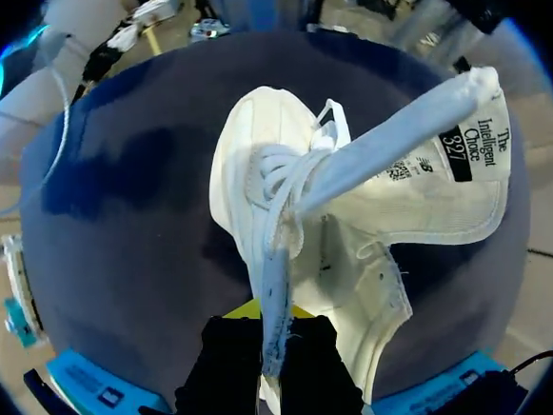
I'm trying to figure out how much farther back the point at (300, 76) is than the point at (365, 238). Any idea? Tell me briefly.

Around 5.6 cm deeper.

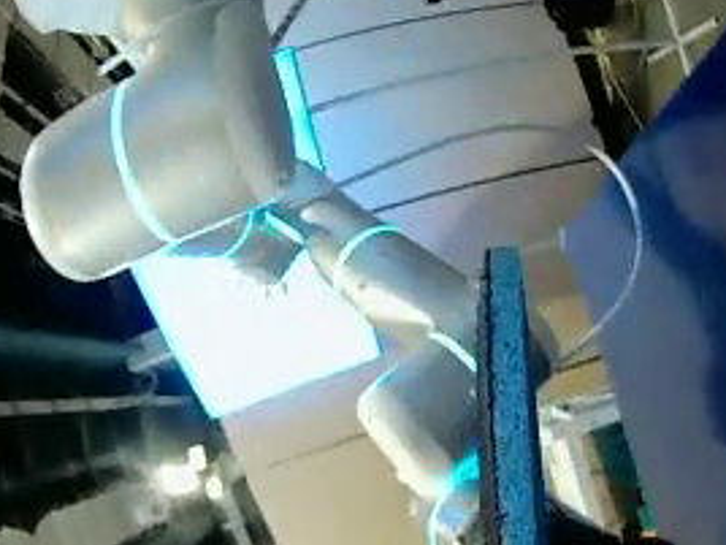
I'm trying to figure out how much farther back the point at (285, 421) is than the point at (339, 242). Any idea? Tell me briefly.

Around 163.7 cm deeper.

